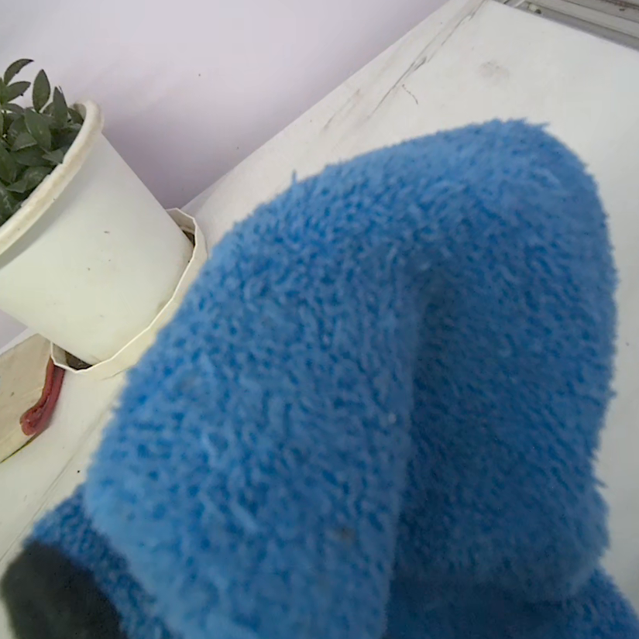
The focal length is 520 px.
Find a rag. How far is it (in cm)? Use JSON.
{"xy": [355, 383], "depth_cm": 6.5}
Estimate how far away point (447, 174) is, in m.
0.077
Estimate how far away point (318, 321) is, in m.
0.066
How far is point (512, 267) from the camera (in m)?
0.076
